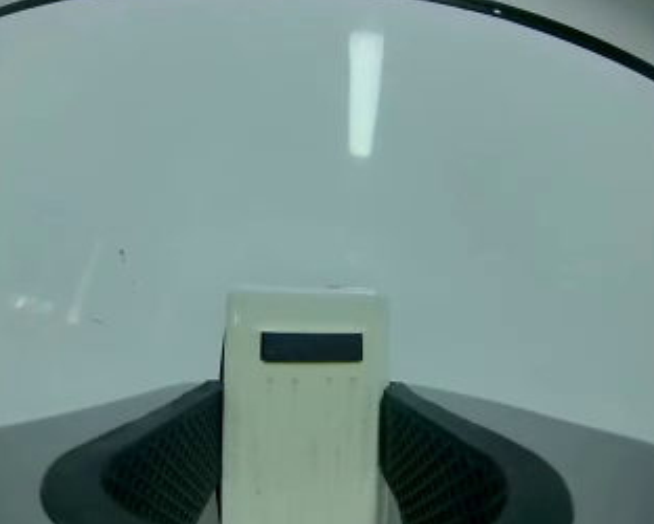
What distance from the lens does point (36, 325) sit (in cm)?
12.3

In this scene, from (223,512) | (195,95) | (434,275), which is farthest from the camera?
(195,95)

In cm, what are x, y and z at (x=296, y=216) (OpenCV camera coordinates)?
(-1.3, -1.9, 13.5)

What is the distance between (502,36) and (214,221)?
20.8 cm

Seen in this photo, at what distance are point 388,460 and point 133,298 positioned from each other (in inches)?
4.68

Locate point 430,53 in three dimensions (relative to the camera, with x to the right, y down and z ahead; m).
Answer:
(0.062, -0.119, 0.155)

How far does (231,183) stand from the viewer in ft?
0.45

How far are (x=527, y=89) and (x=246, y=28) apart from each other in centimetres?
17.4

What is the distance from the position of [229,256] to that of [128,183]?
69mm

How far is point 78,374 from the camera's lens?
11.9cm

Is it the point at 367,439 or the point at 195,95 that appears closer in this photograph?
the point at 367,439

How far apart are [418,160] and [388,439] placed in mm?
115

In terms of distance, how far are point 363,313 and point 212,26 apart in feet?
0.65

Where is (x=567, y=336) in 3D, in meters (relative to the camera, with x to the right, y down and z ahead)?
(0.106, 0.035, 0.122)

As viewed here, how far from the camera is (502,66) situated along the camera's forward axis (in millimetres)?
154

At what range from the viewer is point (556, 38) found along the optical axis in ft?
0.53

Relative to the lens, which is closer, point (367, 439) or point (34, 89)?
point (367, 439)

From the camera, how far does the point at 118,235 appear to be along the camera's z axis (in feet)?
0.44

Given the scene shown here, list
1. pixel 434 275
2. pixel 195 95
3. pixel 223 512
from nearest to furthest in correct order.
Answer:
1. pixel 223 512
2. pixel 434 275
3. pixel 195 95

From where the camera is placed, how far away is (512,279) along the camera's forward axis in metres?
0.13

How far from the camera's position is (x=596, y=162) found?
141mm

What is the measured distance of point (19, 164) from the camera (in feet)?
0.47

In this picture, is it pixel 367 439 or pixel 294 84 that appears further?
pixel 294 84
